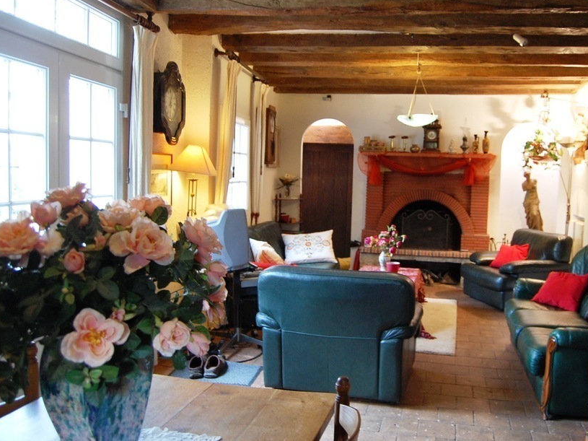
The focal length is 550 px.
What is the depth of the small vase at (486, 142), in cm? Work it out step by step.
Opposite edges: (485, 130), (485, 154)
Physical size: about 32.1 cm
Size in the image = 154 - 130 = 24 px
Depth = focal length * physical size / size in the image = 550 * 32.1 / 24 = 735.6 cm
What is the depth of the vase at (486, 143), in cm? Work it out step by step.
Opposite edges: (485, 130), (485, 154)
Physical size: about 32.1 cm
Size in the image = 154 - 130 = 24 px
Depth = focal length * physical size / size in the image = 550 * 32.1 / 24 = 735.6 cm
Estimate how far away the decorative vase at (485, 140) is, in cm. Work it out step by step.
Opposite edges: (485, 130), (485, 153)
Physical size: about 32.0 cm
Size in the image = 153 - 130 = 23 px
Depth = focal length * physical size / size in the image = 550 * 32.0 / 23 = 765.2 cm
